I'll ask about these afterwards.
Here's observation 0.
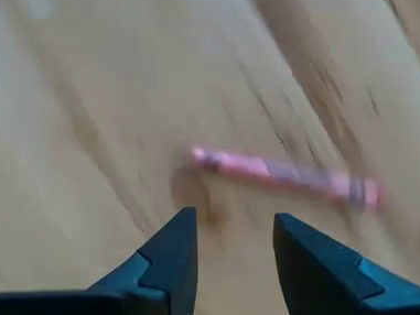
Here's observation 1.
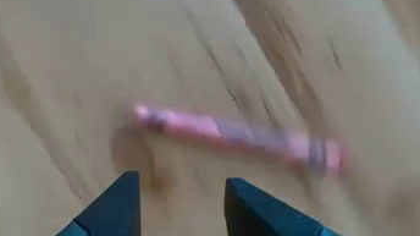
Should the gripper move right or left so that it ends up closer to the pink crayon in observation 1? right
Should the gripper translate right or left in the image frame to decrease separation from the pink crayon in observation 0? right
